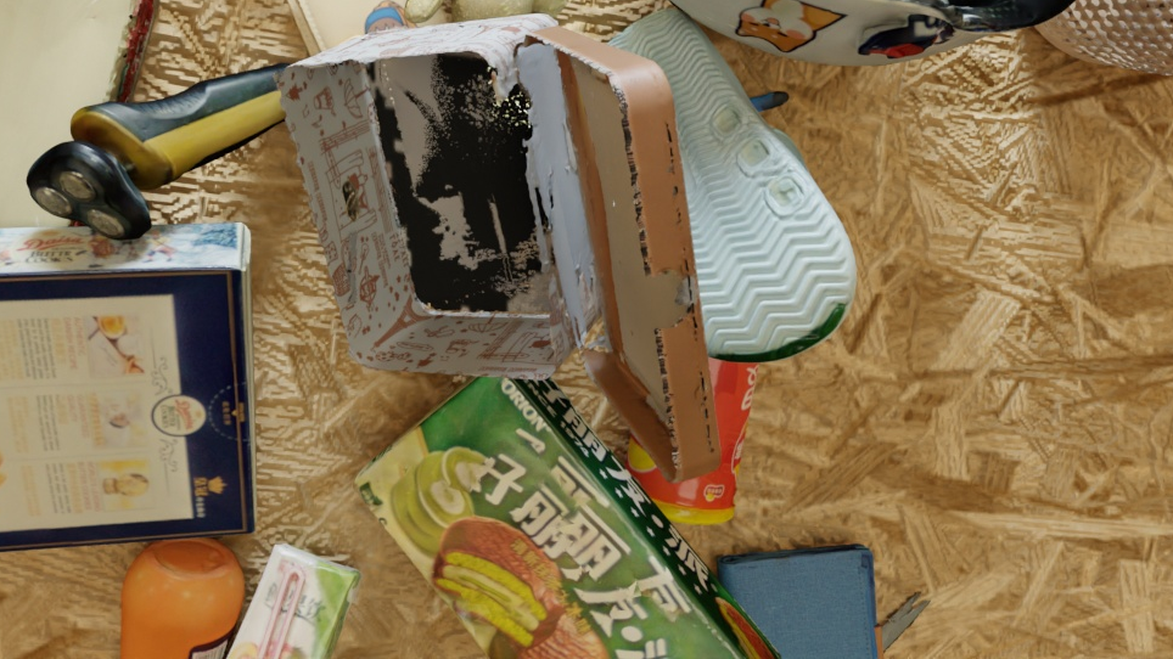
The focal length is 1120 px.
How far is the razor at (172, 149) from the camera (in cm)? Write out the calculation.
Edge pixels: (80, 224), (279, 63)
Real span across the line of sight ≈ 13.2 cm
Span in pixels = sqrt((279 - 80)^2 + (224 - 63)^2) = 256 px
Depth = focal length * real span / span in pixels = 1120 * 13.2 / 256 = 57.8 cm
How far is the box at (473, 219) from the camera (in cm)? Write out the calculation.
Edge pixels: (285, 72), (716, 463)
Real span across the line of sight ≈ 28.0 cm
Span in pixels = sqrt((716 - 285)^2 + (463 - 72)^2) = 582 px
Depth = focal length * real span / span in pixels = 1120 * 28.0 / 582 = 53.9 cm
